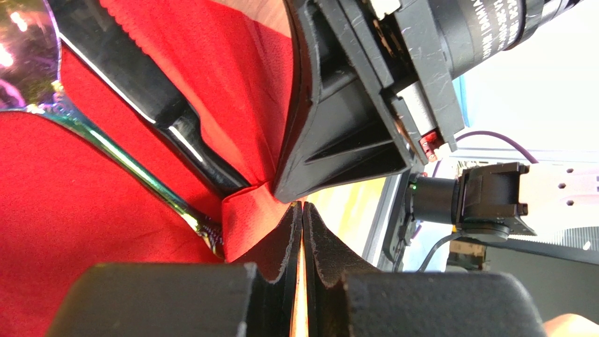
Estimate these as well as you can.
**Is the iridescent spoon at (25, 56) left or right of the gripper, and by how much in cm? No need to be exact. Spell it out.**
Left eight centimetres.

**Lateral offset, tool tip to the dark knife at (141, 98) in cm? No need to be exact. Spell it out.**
Left six centimetres.

